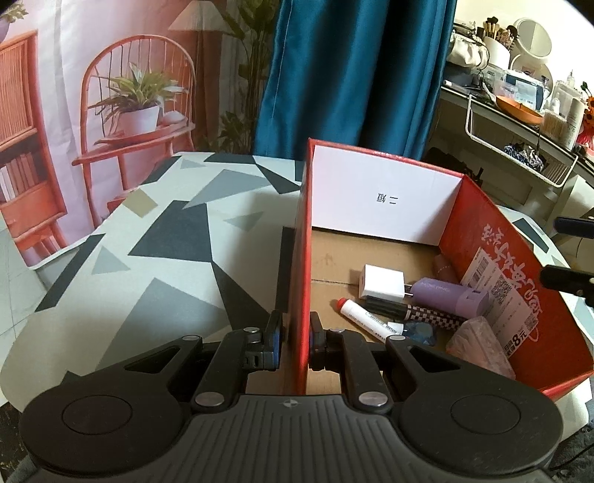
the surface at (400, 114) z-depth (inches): 21.5
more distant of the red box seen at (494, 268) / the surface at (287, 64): surface at (287, 64)
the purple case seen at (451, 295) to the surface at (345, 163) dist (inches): 8.1
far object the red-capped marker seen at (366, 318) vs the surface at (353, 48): surface at (353, 48)
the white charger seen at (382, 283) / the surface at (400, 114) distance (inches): 17.9
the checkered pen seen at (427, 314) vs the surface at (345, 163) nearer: checkered pen seen at (427, 314)
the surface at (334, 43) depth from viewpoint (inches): 16.8
